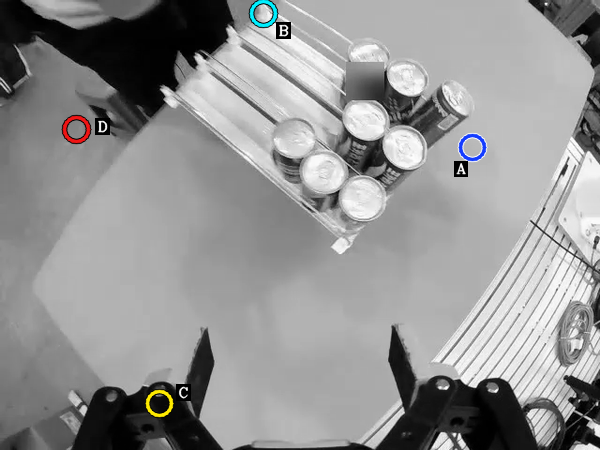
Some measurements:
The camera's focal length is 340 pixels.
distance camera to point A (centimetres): 50.5
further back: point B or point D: point D
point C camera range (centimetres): 8.9
